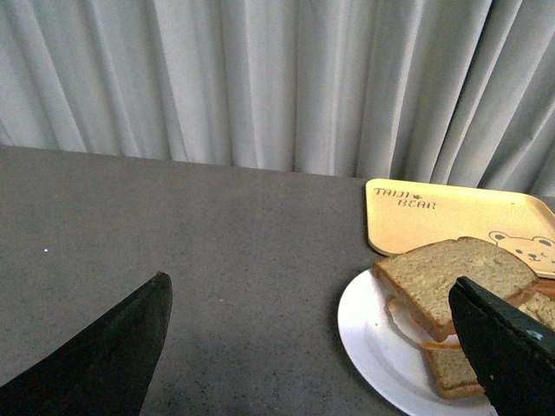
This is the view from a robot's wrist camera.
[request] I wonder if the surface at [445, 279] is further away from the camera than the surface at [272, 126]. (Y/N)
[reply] N
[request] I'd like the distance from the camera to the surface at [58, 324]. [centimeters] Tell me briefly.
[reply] Estimated at 38.1 centimetres.
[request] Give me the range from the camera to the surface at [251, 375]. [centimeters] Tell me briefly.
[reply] Looks like 33.0 centimetres.
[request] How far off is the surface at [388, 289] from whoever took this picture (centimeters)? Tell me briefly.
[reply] Depth: 40.7 centimetres.
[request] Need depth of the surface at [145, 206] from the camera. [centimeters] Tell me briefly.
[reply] 60.1 centimetres, roughly.
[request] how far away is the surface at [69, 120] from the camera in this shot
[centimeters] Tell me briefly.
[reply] I'd say 72.7 centimetres.
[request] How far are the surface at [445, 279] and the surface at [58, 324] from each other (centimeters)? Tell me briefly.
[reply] Roughly 42.2 centimetres.
